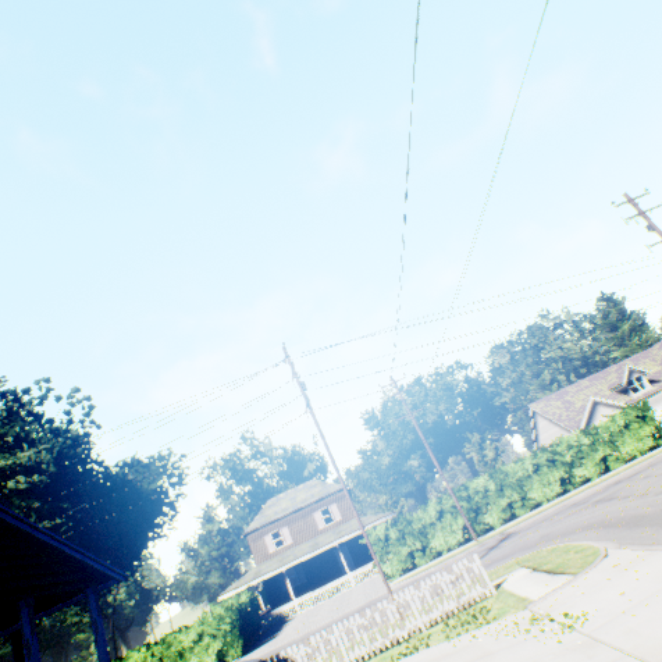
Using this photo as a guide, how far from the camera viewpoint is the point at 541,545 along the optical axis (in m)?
17.1

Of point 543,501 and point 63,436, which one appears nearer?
point 543,501

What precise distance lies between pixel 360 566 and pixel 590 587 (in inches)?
1298

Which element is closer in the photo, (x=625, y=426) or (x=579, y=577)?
(x=579, y=577)

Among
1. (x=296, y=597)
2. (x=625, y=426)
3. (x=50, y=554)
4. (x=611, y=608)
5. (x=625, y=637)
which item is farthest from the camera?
(x=296, y=597)

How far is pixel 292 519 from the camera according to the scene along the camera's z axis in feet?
135

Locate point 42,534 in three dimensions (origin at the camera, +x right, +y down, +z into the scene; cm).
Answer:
(-652, 468, 988)

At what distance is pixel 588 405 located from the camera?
134ft

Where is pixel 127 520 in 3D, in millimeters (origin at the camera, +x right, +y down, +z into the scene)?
(-24389, 23144, 52355)

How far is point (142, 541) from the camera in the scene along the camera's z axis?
182 ft

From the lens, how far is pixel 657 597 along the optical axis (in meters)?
7.89

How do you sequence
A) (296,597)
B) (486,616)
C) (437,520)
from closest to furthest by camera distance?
(486,616), (437,520), (296,597)

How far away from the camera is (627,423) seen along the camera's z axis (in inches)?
1208

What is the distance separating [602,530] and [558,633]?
831cm

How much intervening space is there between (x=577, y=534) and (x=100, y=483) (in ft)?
179

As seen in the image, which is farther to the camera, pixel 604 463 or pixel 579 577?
pixel 604 463

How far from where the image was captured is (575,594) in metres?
10.1

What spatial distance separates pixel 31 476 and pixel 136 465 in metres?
12.1

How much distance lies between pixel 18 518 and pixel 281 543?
122 feet

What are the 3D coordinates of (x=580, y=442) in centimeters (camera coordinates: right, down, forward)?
(1738, 800, 3018)

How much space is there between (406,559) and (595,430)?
15890mm

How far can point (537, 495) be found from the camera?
28.9 metres

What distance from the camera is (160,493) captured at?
52.9 m
